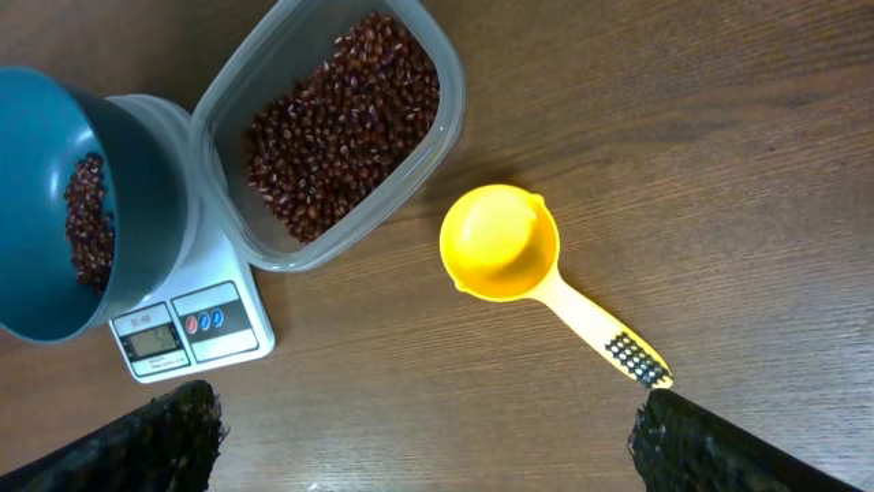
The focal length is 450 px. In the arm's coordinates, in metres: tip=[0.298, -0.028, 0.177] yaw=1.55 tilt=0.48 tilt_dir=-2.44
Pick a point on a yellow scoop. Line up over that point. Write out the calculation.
Yellow scoop: at (499, 231)
Where the gripper would land: (529, 290)
Offset right in the image ≈ -0.020 m
Offset up in the image ≈ 0.031 m
Image right, in the arm's axes = (cos(yaw), sin(yaw)) = (cos(1.55), sin(1.55)) = (0.021, 1.000)
Image up, in the arm's axes = (-sin(yaw), cos(yaw)) = (-1.000, 0.021)
Move = offset right × image right + offset up × image up = -0.020 × (0.021, 1.000) + 0.031 × (-1.000, 0.021) = (-0.031, -0.019) m
Target = tip + move = (0.298, -0.028) + (-0.031, -0.019) = (0.267, -0.047) m
Length of the move = √((-0.031)² + (-0.019)²) = 0.036 m
Lined up before moving (within 0.02 m)? 0.036 ≥ 0.02, so no
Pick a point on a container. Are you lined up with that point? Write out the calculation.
Container: at (287, 47)
Where the gripper would land: (529, 290)
Offset right in the image ≈ -0.130 m
Offset up in the image ≈ 0.132 m
Image right, in the arm's axes = (cos(yaw), sin(yaw)) = (cos(1.55), sin(1.55)) = (0.021, 1.000)
Image up, in the arm's axes = (-sin(yaw), cos(yaw)) = (-1.000, 0.021)
Move = offset right × image right + offset up × image up = -0.130 × (0.021, 1.000) + 0.132 × (-1.000, 0.021) = (-0.135, -0.127) m
Target = tip + move = (0.298, -0.028) + (-0.135, -0.127) = (0.163, -0.155) m
Length of the move = √((-0.135)² + (-0.127)²) = 0.185 m
Lined up (within 0.02 m)? 0.185 ≥ 0.02, so no
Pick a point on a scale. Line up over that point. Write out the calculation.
Scale: at (195, 328)
Where the gripper would land: (529, 290)
Offset right in the image ≈ -0.256 m
Offset up in the image ≈ -0.048 m
Image right, in the arm's axes = (cos(yaw), sin(yaw)) = (cos(1.55), sin(1.55)) = (0.021, 1.000)
Image up, in the arm's axes = (-sin(yaw), cos(yaw)) = (-1.000, 0.021)
Move = offset right × image right + offset up × image up = -0.256 × (0.021, 1.000) + (-0.048) × (-1.000, 0.021) = (0.043, -0.257) m
Target = tip + move = (0.298, -0.028) + (0.043, -0.257) = (0.341, -0.285) m
Length of the move = √(0.043² + (-0.257)²) = 0.261 m
Lined up before moving (within 0.02 m)? 0.261 ≥ 0.02, so no
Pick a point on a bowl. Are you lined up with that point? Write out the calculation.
Bowl: at (62, 123)
Where the gripper would land: (529, 290)
Offset right in the image ≈ -0.326 m
Offset up in the image ≈ 0.104 m
Image right, in the arm's axes = (cos(yaw), sin(yaw)) = (cos(1.55), sin(1.55)) = (0.021, 1.000)
Image up, in the arm's axes = (-sin(yaw), cos(yaw)) = (-1.000, 0.021)
Move = offset right × image right + offset up × image up = -0.326 × (0.021, 1.000) + 0.104 × (-1.000, 0.021) = (-0.111, -0.324) m
Target = tip + move = (0.298, -0.028) + (-0.111, -0.324) = (0.187, -0.352) m
Length of the move = √((-0.111)² + (-0.324)²) = 0.342 m
Lined up (within 0.02 m)? 0.342 ≥ 0.02, so no
